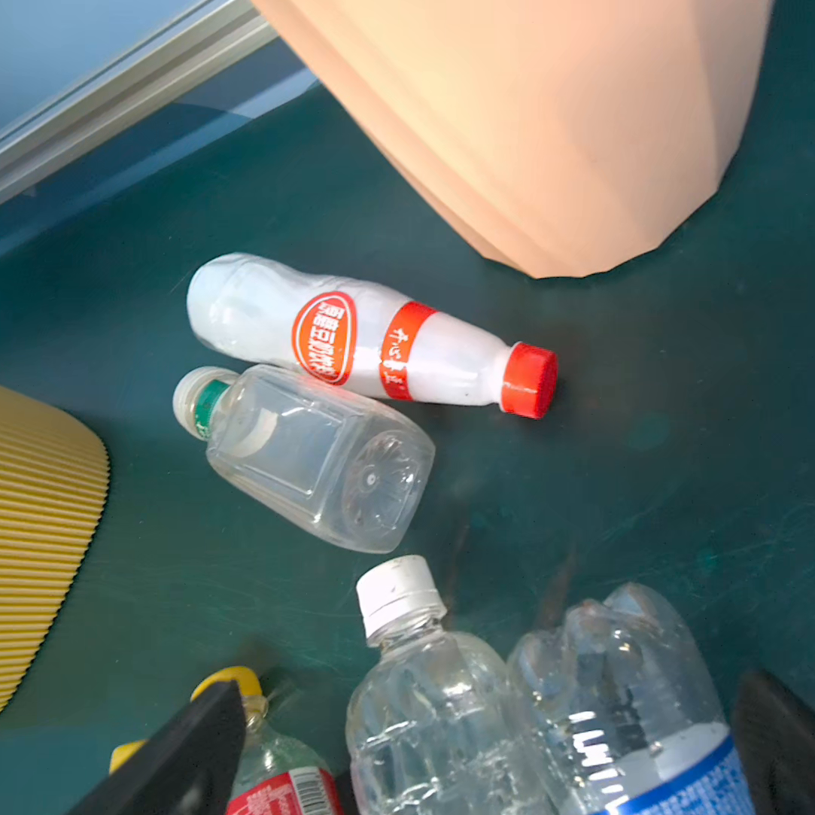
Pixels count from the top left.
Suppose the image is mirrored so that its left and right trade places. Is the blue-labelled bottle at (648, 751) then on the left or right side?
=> Left.
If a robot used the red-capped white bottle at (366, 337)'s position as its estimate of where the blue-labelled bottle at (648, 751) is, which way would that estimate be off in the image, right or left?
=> Left.
